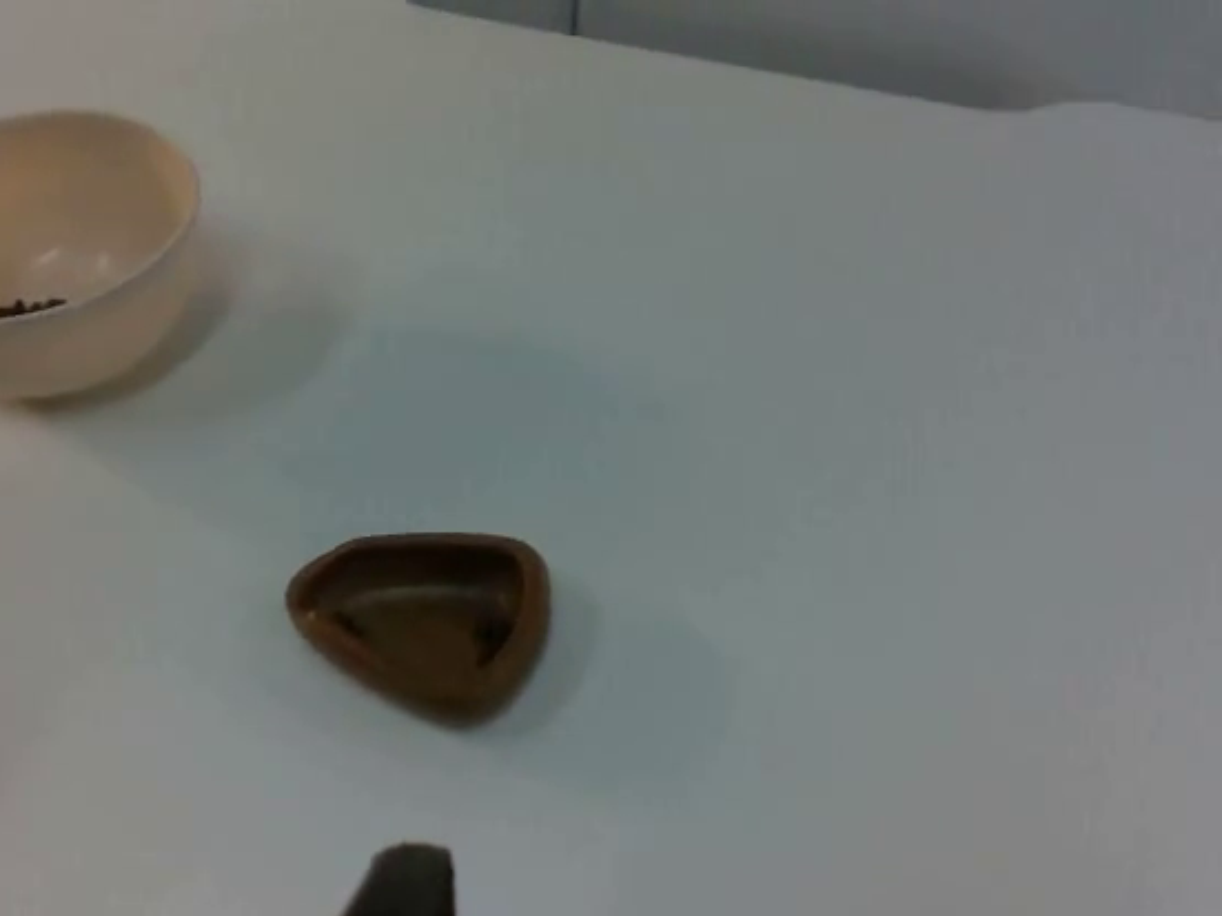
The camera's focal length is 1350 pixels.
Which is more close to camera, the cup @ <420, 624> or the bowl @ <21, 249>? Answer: the cup
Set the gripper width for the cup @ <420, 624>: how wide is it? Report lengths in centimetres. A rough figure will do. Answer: approx. 9 cm
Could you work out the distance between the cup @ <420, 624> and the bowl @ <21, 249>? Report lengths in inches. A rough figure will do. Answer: approx. 11 in
